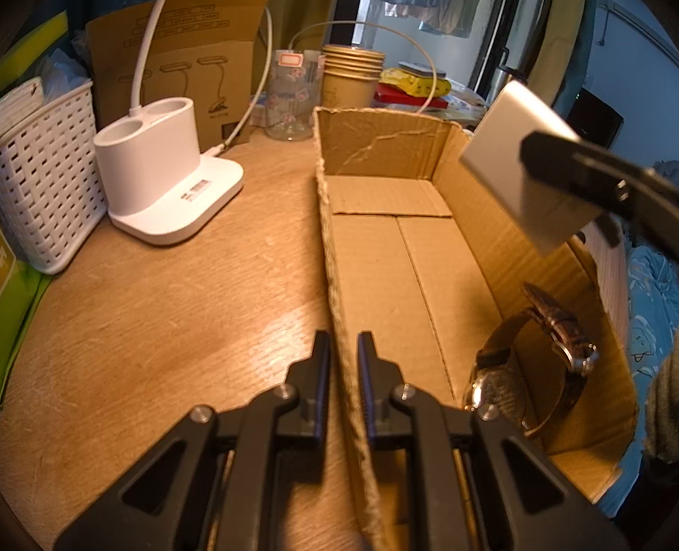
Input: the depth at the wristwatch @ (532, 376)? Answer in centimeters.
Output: ~12.2cm
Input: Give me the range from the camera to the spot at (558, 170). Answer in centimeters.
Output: ~6.1cm
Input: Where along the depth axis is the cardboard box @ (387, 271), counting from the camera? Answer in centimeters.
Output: ~16.7cm
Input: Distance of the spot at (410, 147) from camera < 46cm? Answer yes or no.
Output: yes
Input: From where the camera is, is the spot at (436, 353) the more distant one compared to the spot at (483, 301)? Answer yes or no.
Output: no
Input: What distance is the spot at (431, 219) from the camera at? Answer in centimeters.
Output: ~20.4cm
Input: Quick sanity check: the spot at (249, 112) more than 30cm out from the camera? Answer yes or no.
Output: no
